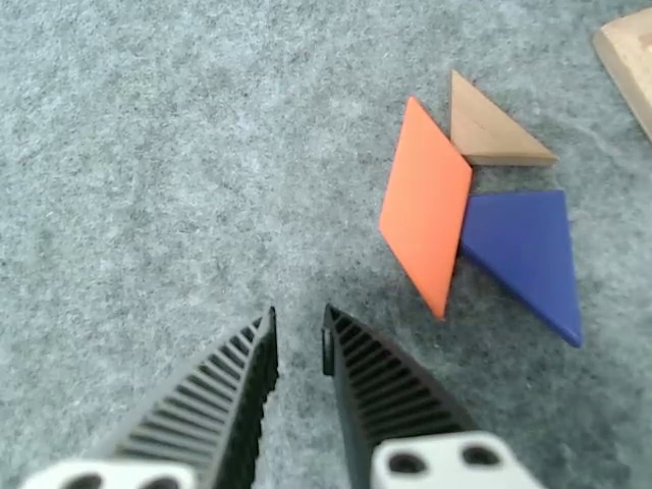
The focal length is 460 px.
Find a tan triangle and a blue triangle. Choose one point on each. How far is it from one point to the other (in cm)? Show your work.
Tan triangle: pixel (488, 131), depth ≈ 15.0 cm
Blue triangle: pixel (530, 256), depth ≈ 14.0 cm
Offset across the image ≈ 4.1 cm
Depth offset = 15.0 - 14.0 = 1.0 cm
Distance = sqrt(offset across the image^2 + depth offset^2) = sqrt(4.1^2 + 1.0^2) = 4.2 cm
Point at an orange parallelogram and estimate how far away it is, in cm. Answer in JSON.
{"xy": [427, 204], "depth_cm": 15.0}
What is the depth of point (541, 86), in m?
0.15
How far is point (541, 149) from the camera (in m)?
0.14
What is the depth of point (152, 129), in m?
0.19
